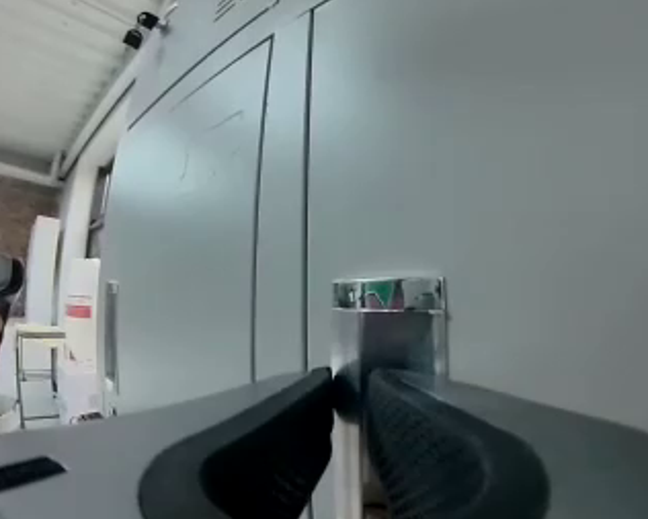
### I'd like the distance from the camera to the point at [169, 386].
Approximately 194 mm.

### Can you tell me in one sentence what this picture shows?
Two dark gripper fingers are in front of a shiny metal handle on a large grey cabinet-like surface, with a stool and some white items in the room to the left.

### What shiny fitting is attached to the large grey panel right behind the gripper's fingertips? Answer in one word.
Handle

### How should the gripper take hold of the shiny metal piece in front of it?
Open the fingers, close them around its sides, and pull gently and steadily.

### Next: the handle at [388, 300] or the locker door at [605, 200], which is closer to the camera?
The locker door.

### How far is the locker door at [605, 200] away from the point at [169, 386]?
Approximately 243 mm.

